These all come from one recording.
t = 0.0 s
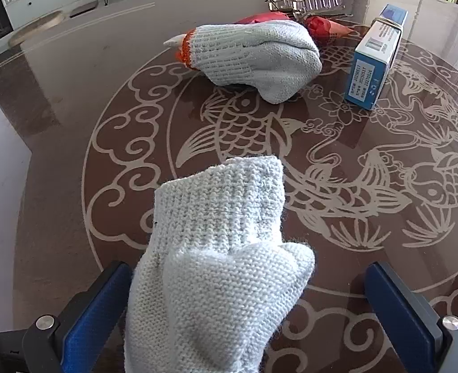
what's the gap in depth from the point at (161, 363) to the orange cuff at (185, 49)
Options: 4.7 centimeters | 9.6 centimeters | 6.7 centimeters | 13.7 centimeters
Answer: 9.6 centimeters
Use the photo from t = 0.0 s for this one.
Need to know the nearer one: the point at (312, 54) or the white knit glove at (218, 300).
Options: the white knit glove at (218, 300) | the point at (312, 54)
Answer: the white knit glove at (218, 300)
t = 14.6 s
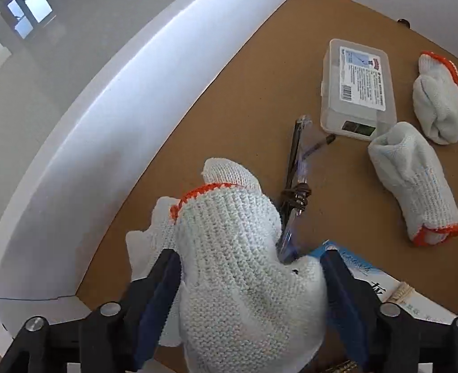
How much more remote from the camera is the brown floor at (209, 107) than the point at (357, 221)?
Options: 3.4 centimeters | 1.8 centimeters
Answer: 3.4 centimeters
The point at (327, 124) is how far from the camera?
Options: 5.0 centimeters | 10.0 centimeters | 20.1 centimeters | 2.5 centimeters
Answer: 20.1 centimeters
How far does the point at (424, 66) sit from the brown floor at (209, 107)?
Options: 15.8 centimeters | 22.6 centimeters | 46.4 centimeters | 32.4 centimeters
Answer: 22.6 centimeters
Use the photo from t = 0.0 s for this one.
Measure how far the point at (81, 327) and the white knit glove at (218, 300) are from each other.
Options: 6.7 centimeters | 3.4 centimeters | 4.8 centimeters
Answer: 4.8 centimeters
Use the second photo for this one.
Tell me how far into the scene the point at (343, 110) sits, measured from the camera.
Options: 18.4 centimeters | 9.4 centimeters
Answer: 18.4 centimeters
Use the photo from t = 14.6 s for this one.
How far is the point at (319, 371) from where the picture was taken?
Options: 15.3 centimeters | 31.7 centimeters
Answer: 15.3 centimeters
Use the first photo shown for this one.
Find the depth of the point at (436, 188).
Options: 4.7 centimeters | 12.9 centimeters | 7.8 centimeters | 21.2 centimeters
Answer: 12.9 centimeters
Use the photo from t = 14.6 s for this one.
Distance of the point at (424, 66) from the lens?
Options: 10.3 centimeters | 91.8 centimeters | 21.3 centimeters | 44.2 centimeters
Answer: 21.3 centimeters
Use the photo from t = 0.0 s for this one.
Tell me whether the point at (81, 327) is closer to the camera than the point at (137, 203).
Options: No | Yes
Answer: Yes
